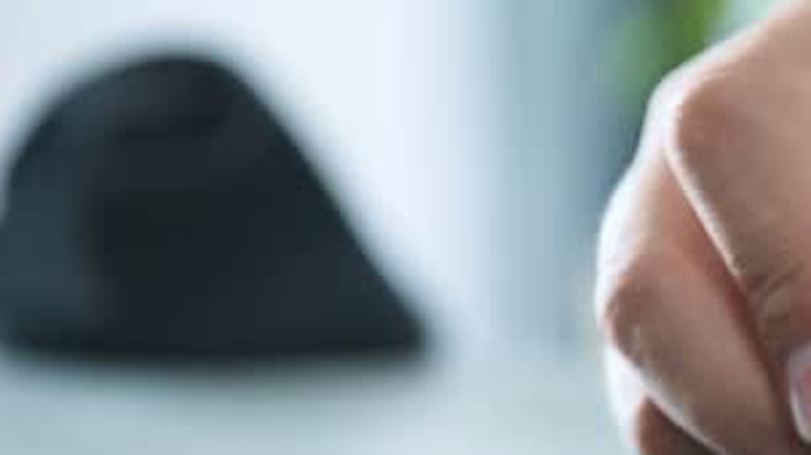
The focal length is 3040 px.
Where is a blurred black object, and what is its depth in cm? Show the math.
Pixel: (175, 228)
Opposite edges: (4, 186), (416, 319)
Apparent size = √((416 − 4)² + (319 − 186)²) = 433 px
Physical size ≈ 12.2 cm
Distance from the camera = focal length × physical size ÷ apparent size = 3040 × 12.2 ÷ 433 = 85.7 cm
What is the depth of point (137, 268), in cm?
83.4
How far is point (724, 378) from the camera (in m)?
0.484
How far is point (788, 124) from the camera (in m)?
0.469
